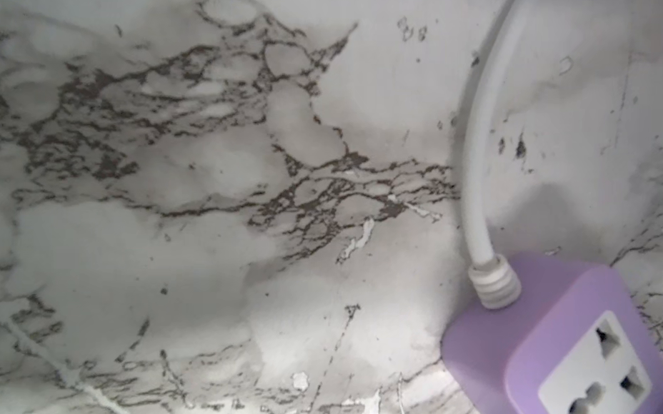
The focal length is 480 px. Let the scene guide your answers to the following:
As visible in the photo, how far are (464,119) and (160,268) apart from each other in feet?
0.318

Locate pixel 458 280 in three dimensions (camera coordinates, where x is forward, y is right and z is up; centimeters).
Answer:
(15.2, 4.0, -2.3)

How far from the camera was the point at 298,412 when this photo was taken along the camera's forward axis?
13.4cm

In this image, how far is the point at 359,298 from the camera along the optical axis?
0.459 ft

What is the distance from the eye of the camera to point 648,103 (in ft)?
0.576

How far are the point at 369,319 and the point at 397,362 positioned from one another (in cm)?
1.7

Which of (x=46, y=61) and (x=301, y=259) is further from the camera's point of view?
(x=301, y=259)

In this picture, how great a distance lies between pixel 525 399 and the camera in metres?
0.126

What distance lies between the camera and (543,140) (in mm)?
160

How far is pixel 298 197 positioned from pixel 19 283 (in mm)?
71

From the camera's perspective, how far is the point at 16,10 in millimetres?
109

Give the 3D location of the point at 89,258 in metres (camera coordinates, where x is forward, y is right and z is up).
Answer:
(0.115, -0.059, -0.012)

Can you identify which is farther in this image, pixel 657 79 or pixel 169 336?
pixel 657 79

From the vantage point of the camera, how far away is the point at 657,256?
18.2 cm

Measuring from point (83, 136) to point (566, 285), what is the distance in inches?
5.16

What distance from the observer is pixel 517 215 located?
158 mm

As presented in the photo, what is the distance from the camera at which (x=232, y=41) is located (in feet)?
0.413

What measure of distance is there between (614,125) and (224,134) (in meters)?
0.132

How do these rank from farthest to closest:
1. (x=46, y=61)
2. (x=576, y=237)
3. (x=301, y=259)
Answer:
1. (x=576, y=237)
2. (x=301, y=259)
3. (x=46, y=61)

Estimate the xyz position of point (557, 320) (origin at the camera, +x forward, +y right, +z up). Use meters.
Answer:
(0.131, 0.062, -0.030)

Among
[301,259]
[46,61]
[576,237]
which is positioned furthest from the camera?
[576,237]

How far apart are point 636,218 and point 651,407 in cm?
6.5
